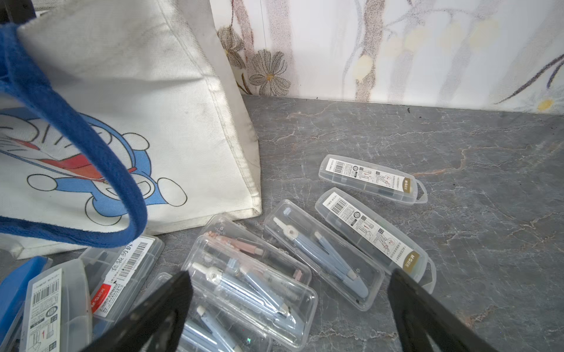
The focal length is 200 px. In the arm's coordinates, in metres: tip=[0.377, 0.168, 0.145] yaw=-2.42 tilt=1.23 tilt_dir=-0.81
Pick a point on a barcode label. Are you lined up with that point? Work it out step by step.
Barcode label: pixel (53, 286)
Spot straight below the gripper: (300, 330)
Offset right in the image: about -0.241 m
Offset up in the image: about 0.029 m
Image right, in the arm's axes = (cos(yaw), sin(yaw)) = (cos(-2.42), sin(-2.42)) = (-0.751, -0.661)
Image up, in the arm's axes = (-sin(yaw), cos(yaw)) = (0.661, -0.751)
Move = offset right * image right + offset up * image up = -0.241 * (-0.751, -0.661) + 0.029 * (0.661, -0.751) = (0.200, 0.138) m
New position = tip + move = (0.377, 0.168) + (0.200, 0.138) = (0.577, 0.306) m
Length of the move = sqrt(0.200^2 + 0.138^2) = 0.243 m
Lined up (within 0.02 m)? 0.243 >= 0.02, so no
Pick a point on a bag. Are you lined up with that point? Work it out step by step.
Bag: pixel (155, 145)
Spot straight below the gripper: (300, 330)
Offset right in the image: about -0.131 m
Offset up in the image: about 0.121 m
Image right, in the arm's axes = (cos(yaw), sin(yaw)) = (cos(-2.42), sin(-2.42)) = (-0.751, -0.661)
Image up, in the arm's axes = (-sin(yaw), cos(yaw)) = (0.661, -0.751)
Move = offset right * image right + offset up * image up = -0.131 * (-0.751, -0.661) + 0.121 * (0.661, -0.751) = (0.178, -0.004) m
New position = tip + move = (0.377, 0.168) + (0.178, -0.004) = (0.555, 0.164) m
Length of the move = sqrt(0.178^2 + (-0.004)^2) = 0.178 m
Lined up (within 0.02 m)? 0.178 >= 0.02, so no
